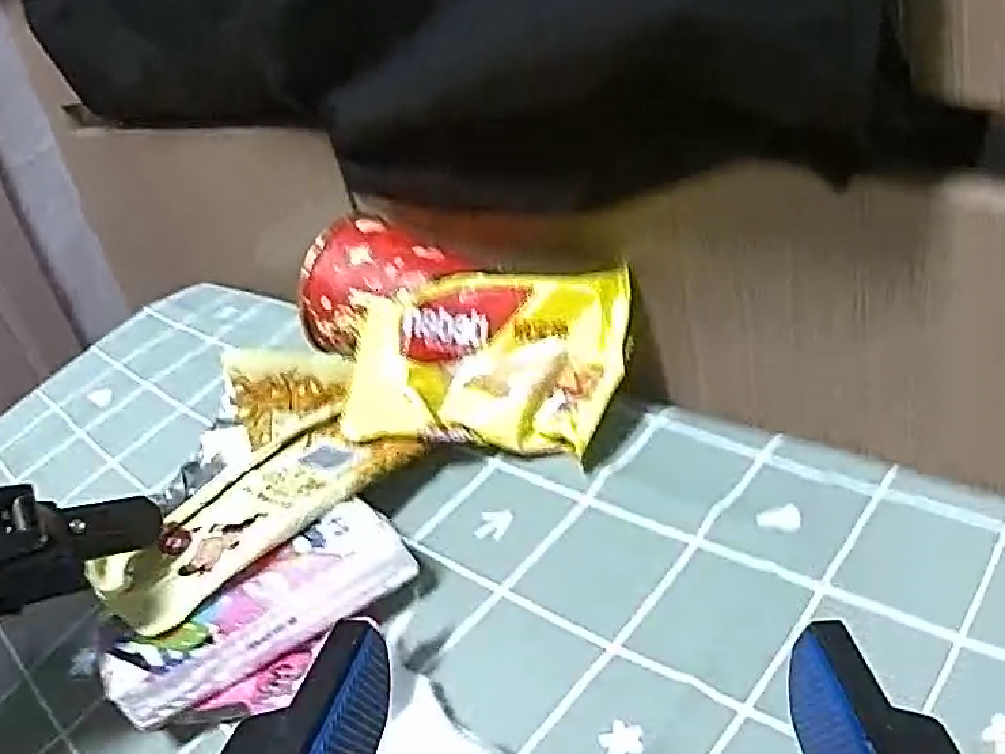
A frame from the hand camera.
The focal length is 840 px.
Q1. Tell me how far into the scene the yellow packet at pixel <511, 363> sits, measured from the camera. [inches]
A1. Approximately 12.9in.

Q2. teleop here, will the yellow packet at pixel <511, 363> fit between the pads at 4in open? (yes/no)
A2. Yes.

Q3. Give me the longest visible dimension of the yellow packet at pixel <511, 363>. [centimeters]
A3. Approximately 10.8cm.

